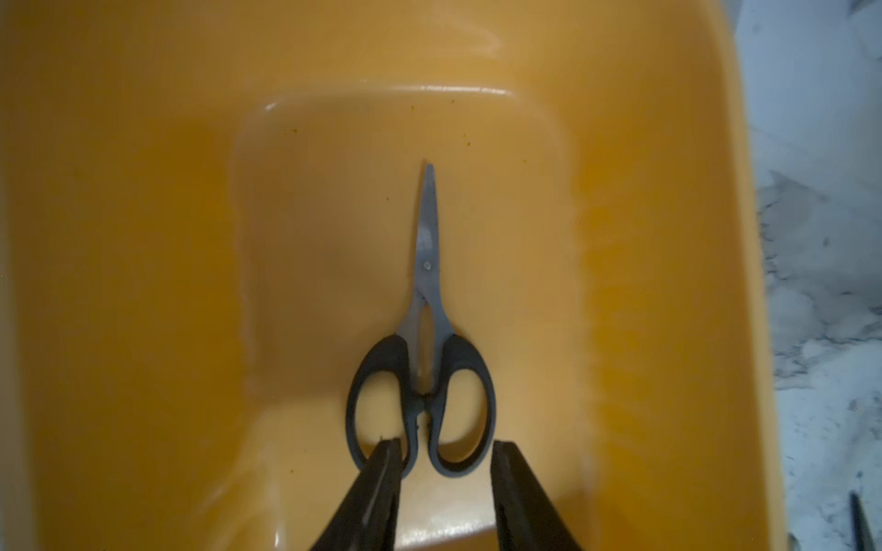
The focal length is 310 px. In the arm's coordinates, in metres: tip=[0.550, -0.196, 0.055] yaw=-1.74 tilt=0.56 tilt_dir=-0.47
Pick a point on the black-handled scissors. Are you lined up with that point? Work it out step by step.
Black-handled scissors: pixel (393, 357)
Where the gripper would land: (429, 415)
Gap right in the image ≈ -0.015 m
Gap up in the image ≈ 0.023 m
Image right, in the arm's axes = (cos(yaw), sin(yaw)) = (cos(-1.74), sin(-1.74)) = (-0.168, -0.986)
Image up, in the arm's axes = (-sin(yaw), cos(yaw)) = (0.986, -0.168)
Move = gap right × image right + gap up × image up = -0.015 × (-0.168, -0.986) + 0.023 × (0.986, -0.168) = (0.025, 0.011) m
Goal = tip + move = (0.550, -0.196) + (0.025, 0.011) = (0.575, -0.185) m
Distance to move = √(0.025² + 0.011²) = 0.027 m
Lined up (within 0.02 m)? 0.027 ≥ 0.02, so no
